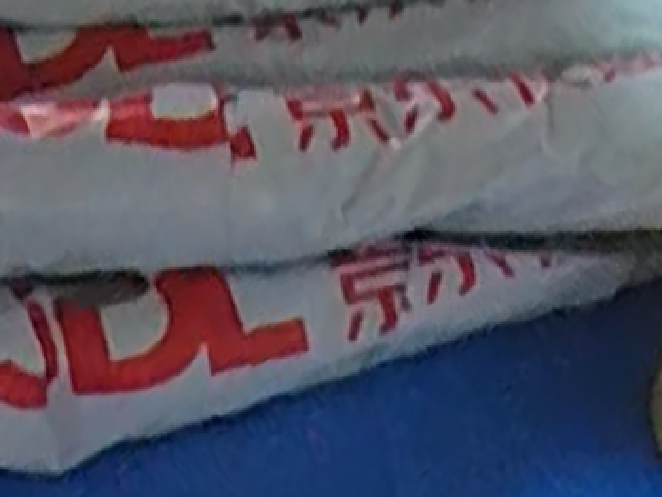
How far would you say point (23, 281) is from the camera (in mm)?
402

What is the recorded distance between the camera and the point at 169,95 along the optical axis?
0.409m

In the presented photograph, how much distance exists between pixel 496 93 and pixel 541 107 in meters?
0.014

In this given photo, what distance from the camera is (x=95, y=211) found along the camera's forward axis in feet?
1.298

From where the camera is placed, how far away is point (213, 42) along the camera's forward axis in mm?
443

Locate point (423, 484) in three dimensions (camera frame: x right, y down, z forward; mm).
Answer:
(26, 67, 425)

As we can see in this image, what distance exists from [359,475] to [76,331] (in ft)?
0.300

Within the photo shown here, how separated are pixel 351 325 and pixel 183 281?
5.2 cm

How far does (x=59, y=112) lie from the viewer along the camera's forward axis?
0.394 m

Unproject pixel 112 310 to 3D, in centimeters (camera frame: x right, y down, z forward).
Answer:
(-5.9, 1.7, 40.1)

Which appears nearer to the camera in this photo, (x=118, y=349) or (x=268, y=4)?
(x=118, y=349)

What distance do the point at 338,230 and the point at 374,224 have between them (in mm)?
11

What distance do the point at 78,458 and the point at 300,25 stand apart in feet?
0.479

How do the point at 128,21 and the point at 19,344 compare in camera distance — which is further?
the point at 128,21

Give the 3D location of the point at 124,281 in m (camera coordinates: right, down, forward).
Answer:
(-0.057, 0.009, 0.406)

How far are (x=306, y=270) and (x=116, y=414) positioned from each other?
0.066 metres

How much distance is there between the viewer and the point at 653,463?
43.3 cm

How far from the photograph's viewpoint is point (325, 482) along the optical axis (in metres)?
0.423

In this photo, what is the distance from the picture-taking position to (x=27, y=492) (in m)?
0.405

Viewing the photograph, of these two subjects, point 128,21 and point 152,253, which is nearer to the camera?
point 152,253

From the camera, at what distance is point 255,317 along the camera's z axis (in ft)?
1.358
